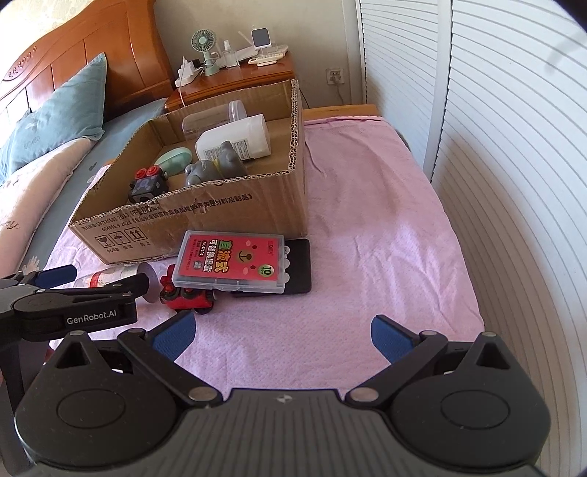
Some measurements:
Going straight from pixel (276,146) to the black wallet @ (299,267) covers 17.5 centimetres.
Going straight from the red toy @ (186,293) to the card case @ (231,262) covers 4.6 centimetres.
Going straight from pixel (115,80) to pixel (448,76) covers 122.9 centimetres.
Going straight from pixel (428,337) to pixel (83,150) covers 110.7 centimetres.
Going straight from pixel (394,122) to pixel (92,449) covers 107.5 centimetres.
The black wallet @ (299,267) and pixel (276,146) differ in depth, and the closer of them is the black wallet @ (299,267).
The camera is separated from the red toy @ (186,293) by 21.2 centimetres.
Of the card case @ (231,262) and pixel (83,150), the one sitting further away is pixel (83,150).
